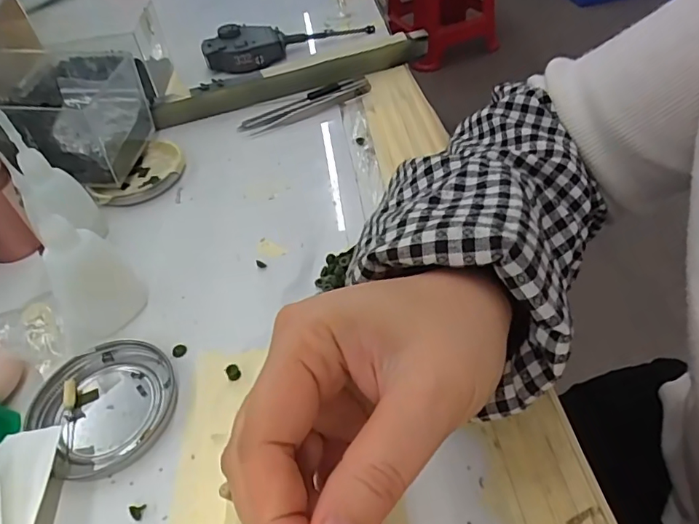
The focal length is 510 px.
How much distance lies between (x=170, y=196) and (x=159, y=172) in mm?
39

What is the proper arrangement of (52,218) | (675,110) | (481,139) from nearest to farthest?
1. (675,110)
2. (52,218)
3. (481,139)

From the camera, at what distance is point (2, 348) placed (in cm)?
28.9

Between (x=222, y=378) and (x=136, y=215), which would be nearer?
(x=222, y=378)

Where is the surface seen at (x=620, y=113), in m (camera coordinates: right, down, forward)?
(0.148, -0.081, 0.280)

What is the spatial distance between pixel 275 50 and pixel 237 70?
0.153ft

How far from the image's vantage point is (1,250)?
0.38 m

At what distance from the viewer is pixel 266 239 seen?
36.7cm

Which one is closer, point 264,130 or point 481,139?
point 481,139

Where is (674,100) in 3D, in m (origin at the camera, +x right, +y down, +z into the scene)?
(0.160, -0.079, 0.253)

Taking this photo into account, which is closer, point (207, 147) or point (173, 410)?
point (173, 410)

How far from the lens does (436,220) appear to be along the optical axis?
0.20 meters

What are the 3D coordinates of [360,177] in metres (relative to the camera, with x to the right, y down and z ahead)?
(0.008, -0.067, 0.408)

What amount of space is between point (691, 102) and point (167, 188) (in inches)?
14.07

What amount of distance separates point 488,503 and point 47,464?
0.21 m

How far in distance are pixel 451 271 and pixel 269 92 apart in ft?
1.21

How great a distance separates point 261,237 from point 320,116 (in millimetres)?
164

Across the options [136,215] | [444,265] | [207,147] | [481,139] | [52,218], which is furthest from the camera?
[207,147]

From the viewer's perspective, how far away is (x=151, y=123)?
461 mm

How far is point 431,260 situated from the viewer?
190 millimetres

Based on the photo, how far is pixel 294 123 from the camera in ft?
1.55

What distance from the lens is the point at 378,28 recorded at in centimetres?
58.4

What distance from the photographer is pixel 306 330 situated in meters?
0.16
